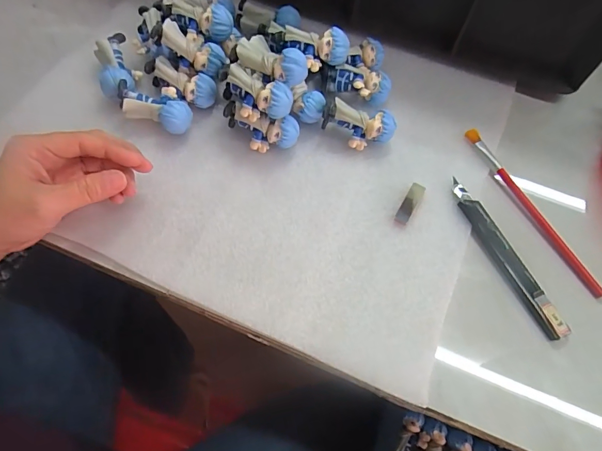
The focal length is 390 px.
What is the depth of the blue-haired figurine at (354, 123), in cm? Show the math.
Opposite edges: (322, 115), (393, 134)
True size across the view ~ 6.3 cm
Size in the image = sqrt((393 - 322)**2 + (134 - 115)**2) = 73 px
Depth = focal length * true size / size in the image = 390 * 6.3 / 73 = 33.7 cm
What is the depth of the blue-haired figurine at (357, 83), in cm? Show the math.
Opposite edges: (321, 70), (389, 92)
True size across the view ~ 6.5 cm
Size in the image = sqrt((389 - 321)**2 + (92 - 70)**2) = 71 px
Depth = focal length * true size / size in the image = 390 * 6.5 / 71 = 35.7 cm
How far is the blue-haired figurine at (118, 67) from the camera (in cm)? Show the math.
Opposite edges: (96, 41), (121, 99)
True size across the view ~ 5.8 cm
Size in the image = sqrt((121 - 96)**2 + (99 - 41)**2) = 63 px
Depth = focal length * true size / size in the image = 390 * 5.8 / 63 = 35.9 cm
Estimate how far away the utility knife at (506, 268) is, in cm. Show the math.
Opposite edges: (452, 183), (561, 337)
True size across the view ~ 14.8 cm
Size in the image = sqrt((561 - 452)**2 + (337 - 183)**2) = 189 px
Depth = focal length * true size / size in the image = 390 * 14.8 / 189 = 30.5 cm
